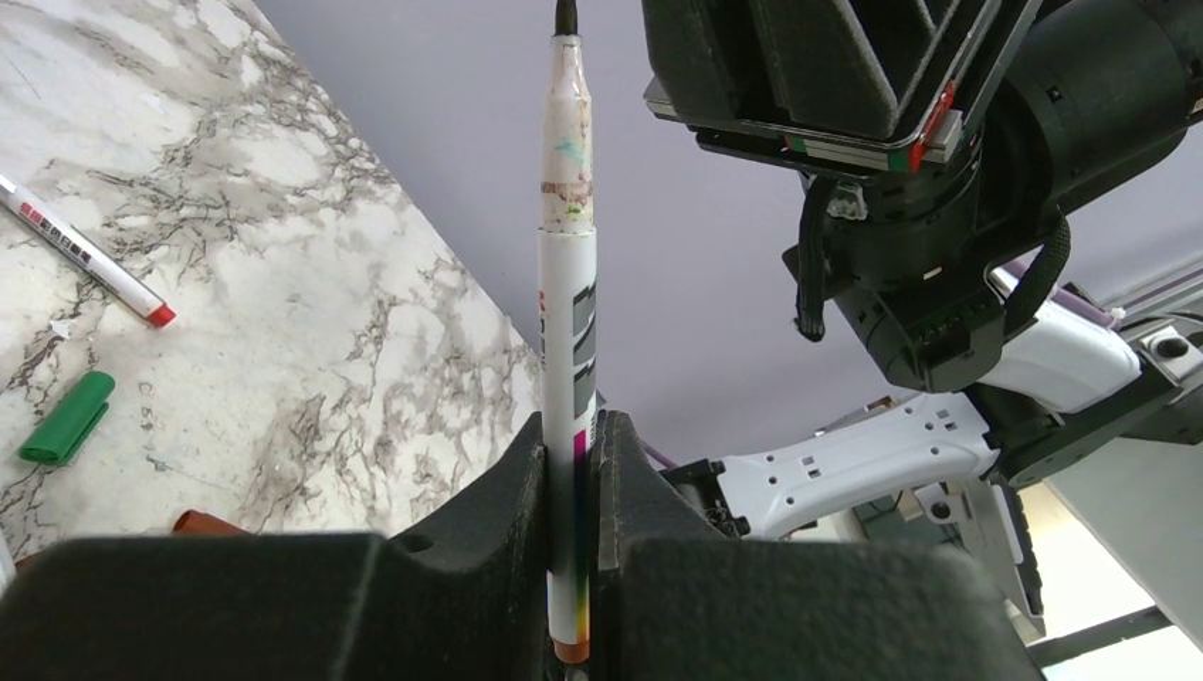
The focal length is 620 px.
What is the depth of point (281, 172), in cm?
43.3
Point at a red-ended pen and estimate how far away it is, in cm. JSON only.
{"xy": [51, 227], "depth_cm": 25.5}
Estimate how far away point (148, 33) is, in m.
0.381
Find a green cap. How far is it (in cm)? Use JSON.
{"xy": [51, 446], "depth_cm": 21.4}
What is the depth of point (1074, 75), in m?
0.190
